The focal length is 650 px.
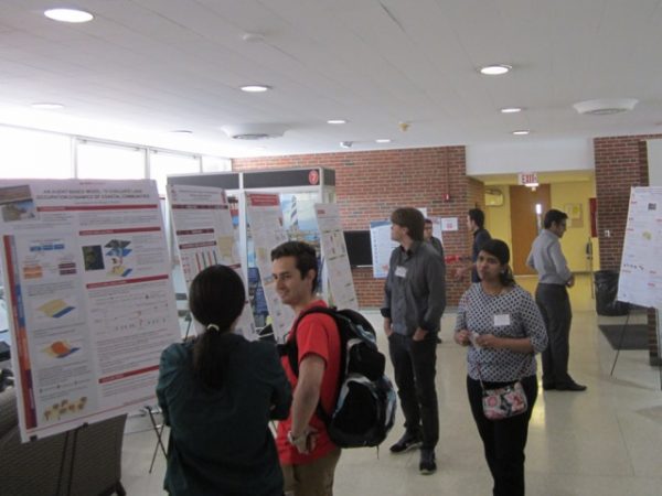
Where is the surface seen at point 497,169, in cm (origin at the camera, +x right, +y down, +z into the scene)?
(283, -134, 1098)

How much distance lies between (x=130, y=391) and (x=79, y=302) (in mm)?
438

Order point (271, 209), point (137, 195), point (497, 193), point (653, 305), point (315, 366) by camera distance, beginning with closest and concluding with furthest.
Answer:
point (315, 366)
point (137, 195)
point (271, 209)
point (653, 305)
point (497, 193)

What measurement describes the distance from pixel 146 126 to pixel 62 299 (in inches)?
220

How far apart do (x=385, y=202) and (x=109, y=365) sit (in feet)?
29.4

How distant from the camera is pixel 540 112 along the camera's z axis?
301 inches

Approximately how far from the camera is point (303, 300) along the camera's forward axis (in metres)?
2.43

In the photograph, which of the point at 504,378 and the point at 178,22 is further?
the point at 178,22

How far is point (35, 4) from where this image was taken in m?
3.36

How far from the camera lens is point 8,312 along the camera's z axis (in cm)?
237

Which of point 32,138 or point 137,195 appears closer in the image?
point 137,195

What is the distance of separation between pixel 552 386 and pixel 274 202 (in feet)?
10.4

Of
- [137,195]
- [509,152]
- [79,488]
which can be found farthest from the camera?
[509,152]

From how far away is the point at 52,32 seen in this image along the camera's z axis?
12.7 ft

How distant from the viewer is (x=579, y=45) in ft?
14.9

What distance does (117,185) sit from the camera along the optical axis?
2.85 metres

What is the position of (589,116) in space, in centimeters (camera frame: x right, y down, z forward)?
(319, -163, 796)

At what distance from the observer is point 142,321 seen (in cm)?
280

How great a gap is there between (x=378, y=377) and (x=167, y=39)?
276cm

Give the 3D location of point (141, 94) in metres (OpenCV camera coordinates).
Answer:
(-1.71, -1.39, 5.82)

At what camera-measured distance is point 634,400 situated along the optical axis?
18.1 feet

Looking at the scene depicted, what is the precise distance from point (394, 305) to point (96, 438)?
1.94 meters

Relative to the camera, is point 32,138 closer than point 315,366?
No
